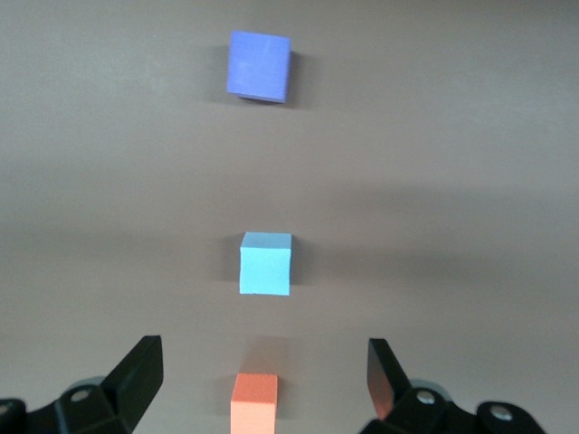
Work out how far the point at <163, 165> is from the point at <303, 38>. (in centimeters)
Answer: 23.2
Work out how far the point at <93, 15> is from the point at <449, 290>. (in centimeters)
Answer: 57.0
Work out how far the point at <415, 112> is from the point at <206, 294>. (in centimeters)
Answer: 36.7
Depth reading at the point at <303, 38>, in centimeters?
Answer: 40.8
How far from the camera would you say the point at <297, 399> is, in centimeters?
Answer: 53.7
